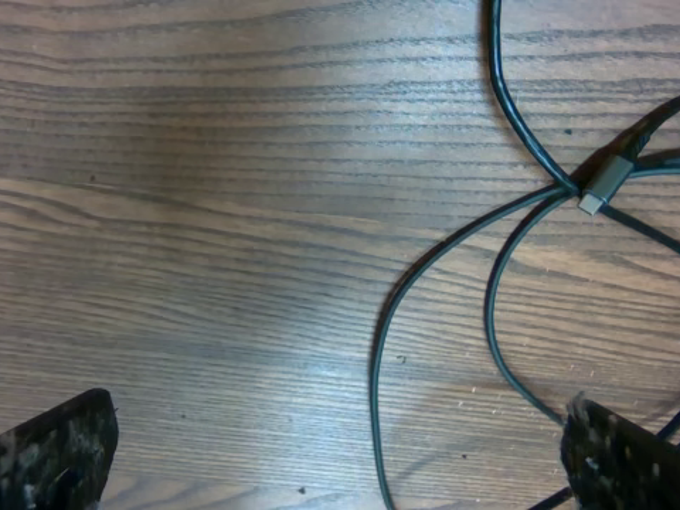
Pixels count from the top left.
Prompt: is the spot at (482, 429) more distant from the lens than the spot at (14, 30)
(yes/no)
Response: yes

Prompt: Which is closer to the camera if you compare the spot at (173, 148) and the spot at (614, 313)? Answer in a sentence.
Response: That's the spot at (173, 148).

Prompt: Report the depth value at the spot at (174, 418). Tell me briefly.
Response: Depth: 24.3 cm.

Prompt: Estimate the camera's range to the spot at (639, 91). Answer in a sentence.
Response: The camera is 19.6 cm from the spot at (639, 91).

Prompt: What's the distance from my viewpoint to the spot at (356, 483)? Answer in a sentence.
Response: The camera is 26.4 cm from the spot at (356, 483).

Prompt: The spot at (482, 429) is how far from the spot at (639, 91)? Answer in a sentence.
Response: I'd say 18.5 cm.

